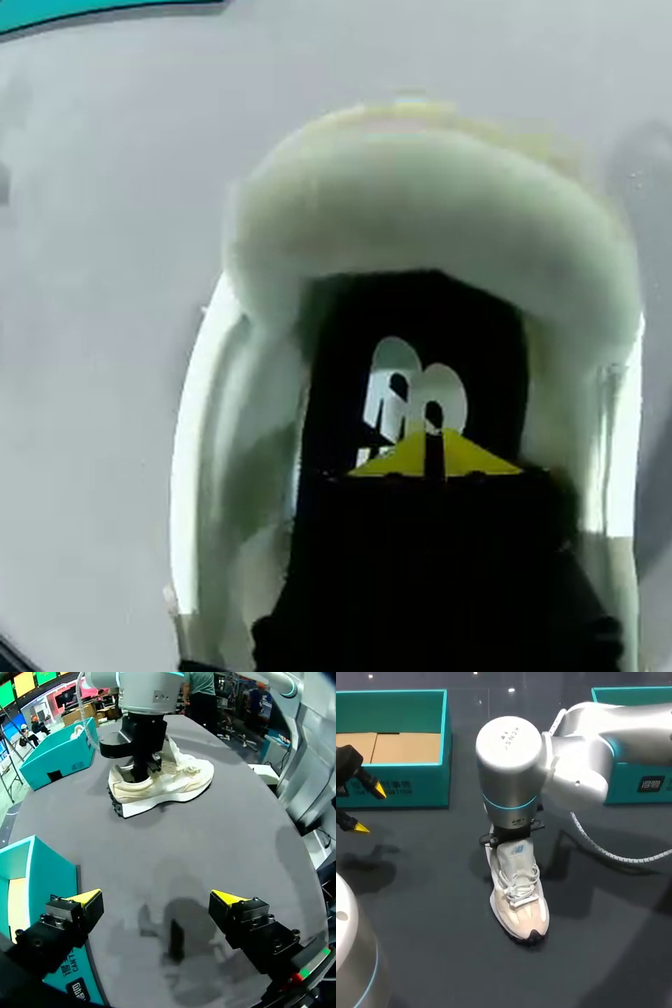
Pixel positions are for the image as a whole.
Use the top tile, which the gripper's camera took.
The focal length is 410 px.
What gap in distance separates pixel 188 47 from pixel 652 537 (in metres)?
0.325

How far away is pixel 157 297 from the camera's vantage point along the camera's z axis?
161 millimetres

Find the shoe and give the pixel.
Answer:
(427, 215)

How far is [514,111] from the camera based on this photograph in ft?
0.461

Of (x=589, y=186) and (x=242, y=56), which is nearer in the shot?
(x=589, y=186)

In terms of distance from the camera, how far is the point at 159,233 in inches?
6.38

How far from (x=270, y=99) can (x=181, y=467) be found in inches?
6.00

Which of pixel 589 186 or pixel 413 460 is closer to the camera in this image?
pixel 413 460

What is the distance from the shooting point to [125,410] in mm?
162

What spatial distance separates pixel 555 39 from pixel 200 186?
0.179 m

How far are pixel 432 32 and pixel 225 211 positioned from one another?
124mm

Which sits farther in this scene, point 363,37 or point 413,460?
point 363,37

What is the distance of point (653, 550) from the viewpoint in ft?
0.405

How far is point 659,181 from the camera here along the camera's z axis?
0.422ft

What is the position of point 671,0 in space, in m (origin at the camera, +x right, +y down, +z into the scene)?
(0.197, -0.211, 0.125)

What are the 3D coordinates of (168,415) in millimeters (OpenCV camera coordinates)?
(-70, 33, 158)

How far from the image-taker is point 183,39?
0.554 feet

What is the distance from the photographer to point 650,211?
12.9cm

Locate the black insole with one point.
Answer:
[403, 384]
